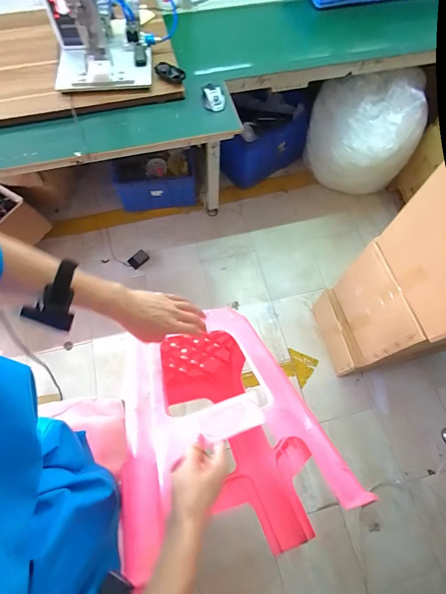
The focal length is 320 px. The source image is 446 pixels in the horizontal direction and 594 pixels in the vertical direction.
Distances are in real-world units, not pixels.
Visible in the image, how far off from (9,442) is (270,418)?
0.443m

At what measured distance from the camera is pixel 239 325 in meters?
0.761

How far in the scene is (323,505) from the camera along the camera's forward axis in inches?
50.74

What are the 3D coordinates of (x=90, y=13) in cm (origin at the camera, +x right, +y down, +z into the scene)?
(-38.6, -82.5, 93.5)

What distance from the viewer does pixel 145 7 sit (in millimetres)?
1302

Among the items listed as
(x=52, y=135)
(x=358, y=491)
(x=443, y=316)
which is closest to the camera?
(x=358, y=491)

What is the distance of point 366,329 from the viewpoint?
123.8 centimetres

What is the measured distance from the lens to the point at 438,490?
1.319 m

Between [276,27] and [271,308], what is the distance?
49.35 inches

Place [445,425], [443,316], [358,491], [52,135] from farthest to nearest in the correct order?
[445,425] > [52,135] > [443,316] > [358,491]

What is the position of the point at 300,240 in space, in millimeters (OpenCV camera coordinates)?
(417, -304, 1737)

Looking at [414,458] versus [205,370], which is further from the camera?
[414,458]

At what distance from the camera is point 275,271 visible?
5.671 ft

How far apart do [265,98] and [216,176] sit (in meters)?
0.826

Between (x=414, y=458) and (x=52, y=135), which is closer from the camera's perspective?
(x=52, y=135)

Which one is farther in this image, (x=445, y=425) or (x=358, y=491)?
(x=445, y=425)

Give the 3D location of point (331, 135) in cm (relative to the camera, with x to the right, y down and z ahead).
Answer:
(50.1, -75.1, 149.1)

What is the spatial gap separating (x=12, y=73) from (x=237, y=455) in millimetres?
1431

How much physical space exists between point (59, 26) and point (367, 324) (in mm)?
1520

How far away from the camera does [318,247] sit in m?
1.709

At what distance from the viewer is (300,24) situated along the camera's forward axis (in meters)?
1.379

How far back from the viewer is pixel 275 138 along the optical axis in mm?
1710

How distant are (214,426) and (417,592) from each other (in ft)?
4.561
